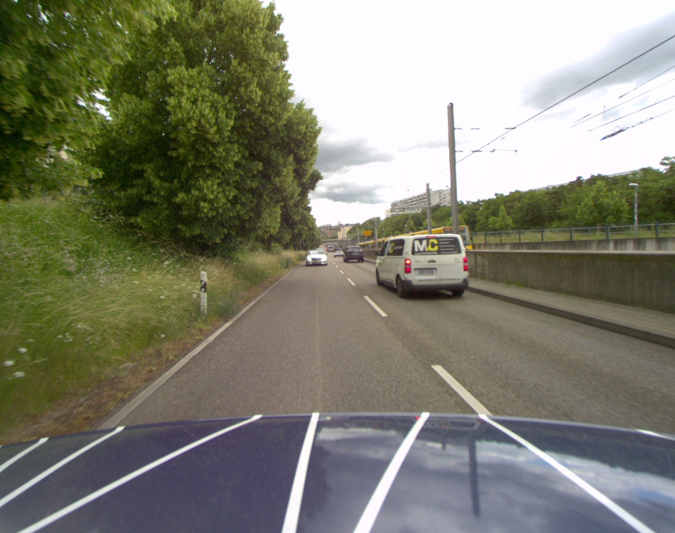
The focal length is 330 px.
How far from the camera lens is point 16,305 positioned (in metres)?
4.08

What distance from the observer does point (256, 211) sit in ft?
44.2

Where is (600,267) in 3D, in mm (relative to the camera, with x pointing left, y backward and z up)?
(-5530, -7304, -12)

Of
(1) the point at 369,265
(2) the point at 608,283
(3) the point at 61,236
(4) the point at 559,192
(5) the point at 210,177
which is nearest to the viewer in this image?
(2) the point at 608,283

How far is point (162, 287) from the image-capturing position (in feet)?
23.3

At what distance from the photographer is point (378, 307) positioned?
8998 mm

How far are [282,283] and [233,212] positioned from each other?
5008 millimetres

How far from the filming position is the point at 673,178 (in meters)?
43.9

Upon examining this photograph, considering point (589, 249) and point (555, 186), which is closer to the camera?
point (589, 249)

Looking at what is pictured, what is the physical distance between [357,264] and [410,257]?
69.5ft

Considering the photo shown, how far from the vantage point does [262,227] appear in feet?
43.5

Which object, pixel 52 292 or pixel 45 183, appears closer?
pixel 45 183

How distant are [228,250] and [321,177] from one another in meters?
16.0

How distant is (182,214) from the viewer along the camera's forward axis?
11082mm

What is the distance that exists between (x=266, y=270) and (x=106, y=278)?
38.1 ft

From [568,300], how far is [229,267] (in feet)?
38.5

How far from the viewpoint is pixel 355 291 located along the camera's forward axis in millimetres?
12194

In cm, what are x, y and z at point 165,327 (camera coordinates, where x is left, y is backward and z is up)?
(310, -568, -108)

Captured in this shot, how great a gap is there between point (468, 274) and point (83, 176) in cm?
775

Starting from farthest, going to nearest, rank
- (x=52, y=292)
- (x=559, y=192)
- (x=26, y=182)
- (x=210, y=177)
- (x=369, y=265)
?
(x=559, y=192) → (x=369, y=265) → (x=210, y=177) → (x=52, y=292) → (x=26, y=182)

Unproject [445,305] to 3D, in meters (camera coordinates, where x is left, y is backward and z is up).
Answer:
(-2.87, -9.13, -1.05)

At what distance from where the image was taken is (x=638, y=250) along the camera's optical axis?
17139 mm

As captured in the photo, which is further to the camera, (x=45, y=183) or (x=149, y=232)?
(x=149, y=232)
